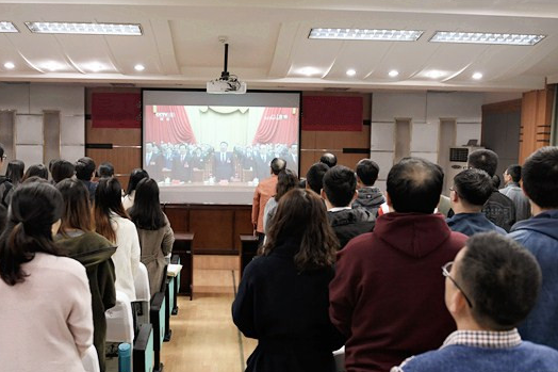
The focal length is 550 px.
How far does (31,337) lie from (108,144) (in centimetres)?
840

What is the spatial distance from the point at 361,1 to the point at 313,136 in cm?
459

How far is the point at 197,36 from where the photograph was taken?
7212 mm

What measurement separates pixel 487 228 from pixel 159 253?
8.71 feet

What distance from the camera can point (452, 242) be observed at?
5.65ft

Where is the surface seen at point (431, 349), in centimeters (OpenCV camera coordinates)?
(46, 49, 168)

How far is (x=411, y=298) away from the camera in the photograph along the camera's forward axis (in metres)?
1.66

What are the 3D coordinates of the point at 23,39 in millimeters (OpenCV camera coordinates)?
(-3286, -1881, 6919)

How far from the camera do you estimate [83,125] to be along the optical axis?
31.1 ft

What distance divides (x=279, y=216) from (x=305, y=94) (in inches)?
324

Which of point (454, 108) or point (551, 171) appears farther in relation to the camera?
point (454, 108)

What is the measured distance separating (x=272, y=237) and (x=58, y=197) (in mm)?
740

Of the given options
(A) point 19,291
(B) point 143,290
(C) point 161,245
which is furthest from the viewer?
(C) point 161,245

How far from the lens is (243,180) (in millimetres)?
9604

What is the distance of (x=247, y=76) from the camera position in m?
8.75

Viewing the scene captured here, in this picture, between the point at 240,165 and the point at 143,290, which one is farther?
the point at 240,165

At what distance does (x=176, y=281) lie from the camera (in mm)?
5540

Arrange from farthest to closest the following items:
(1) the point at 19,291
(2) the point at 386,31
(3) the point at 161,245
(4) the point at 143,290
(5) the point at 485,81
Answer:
(5) the point at 485,81 > (2) the point at 386,31 > (3) the point at 161,245 > (4) the point at 143,290 > (1) the point at 19,291

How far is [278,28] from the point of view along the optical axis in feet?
22.9

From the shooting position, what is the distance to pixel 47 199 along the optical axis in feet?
5.56

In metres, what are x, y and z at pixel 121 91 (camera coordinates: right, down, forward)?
(-2.77, -1.67, 9.57)

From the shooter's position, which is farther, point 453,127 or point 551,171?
point 453,127

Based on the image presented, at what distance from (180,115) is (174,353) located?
18.8ft
